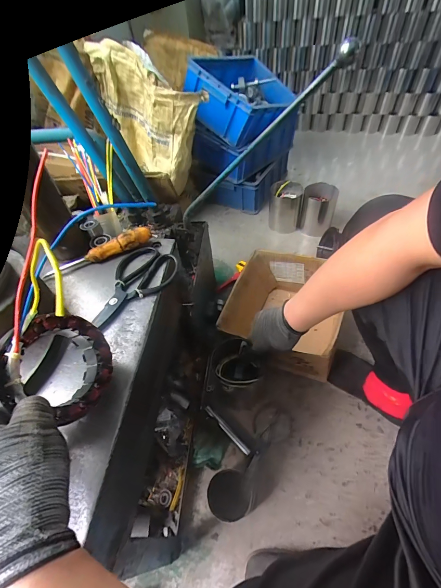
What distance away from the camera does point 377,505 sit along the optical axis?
63.5 centimetres

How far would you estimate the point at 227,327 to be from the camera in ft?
2.648

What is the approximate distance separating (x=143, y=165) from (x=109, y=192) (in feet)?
1.853

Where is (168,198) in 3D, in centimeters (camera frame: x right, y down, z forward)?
(-14.1, -26.0, 81.0)

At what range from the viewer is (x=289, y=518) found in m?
0.627

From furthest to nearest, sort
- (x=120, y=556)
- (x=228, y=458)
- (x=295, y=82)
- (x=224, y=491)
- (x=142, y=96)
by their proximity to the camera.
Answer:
(x=295, y=82) > (x=142, y=96) > (x=228, y=458) > (x=224, y=491) > (x=120, y=556)

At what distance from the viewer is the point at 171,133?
3.019ft

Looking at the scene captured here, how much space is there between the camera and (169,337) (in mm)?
646

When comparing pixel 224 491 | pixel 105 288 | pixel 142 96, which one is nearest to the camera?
pixel 105 288

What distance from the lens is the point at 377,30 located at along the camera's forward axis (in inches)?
59.13

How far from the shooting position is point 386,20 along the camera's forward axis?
148.1 cm

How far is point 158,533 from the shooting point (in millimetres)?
599

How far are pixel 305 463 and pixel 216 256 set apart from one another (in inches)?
29.18

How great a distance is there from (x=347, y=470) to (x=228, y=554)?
12.23 inches

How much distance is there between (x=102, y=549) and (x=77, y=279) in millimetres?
360

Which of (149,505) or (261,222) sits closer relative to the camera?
(149,505)

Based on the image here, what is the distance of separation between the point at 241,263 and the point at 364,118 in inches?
53.84

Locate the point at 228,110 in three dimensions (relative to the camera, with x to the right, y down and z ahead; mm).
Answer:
(27, -610, 988)

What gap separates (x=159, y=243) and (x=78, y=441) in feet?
1.078

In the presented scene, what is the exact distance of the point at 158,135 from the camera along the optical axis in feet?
3.062

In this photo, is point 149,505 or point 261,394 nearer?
point 149,505

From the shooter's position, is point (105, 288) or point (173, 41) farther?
point (173, 41)

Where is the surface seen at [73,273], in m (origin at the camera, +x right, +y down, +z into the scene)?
(-0.246, -0.033, 0.497)
